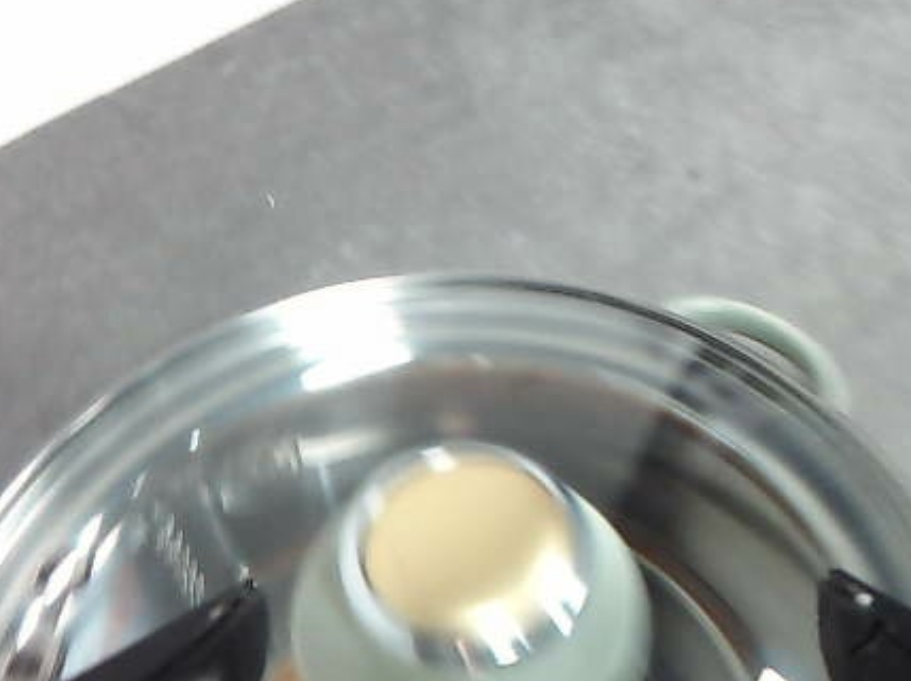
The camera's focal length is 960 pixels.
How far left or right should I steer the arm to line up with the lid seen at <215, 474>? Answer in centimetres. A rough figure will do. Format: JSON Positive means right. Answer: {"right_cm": -9}
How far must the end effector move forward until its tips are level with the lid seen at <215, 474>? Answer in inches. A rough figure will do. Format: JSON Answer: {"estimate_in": 5}
